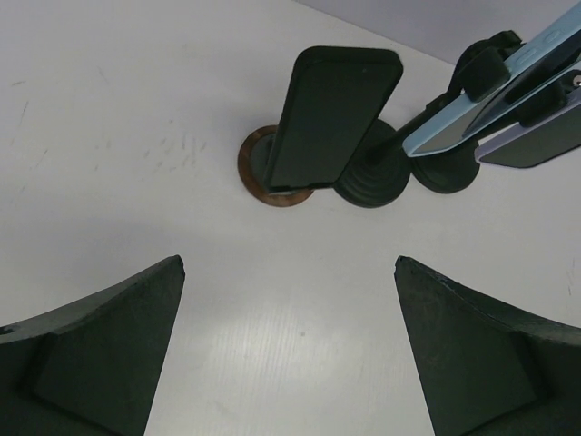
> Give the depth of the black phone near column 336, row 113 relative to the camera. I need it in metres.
0.260 m, roughly.
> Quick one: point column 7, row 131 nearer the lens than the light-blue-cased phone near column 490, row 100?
nope
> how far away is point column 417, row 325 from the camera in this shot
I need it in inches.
About 4.9 in from the camera.
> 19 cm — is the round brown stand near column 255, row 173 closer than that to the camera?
nope
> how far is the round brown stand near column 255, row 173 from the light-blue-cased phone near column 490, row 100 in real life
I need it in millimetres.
Around 223 mm, point to point.
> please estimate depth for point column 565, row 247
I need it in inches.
Its depth is about 20.1 in.
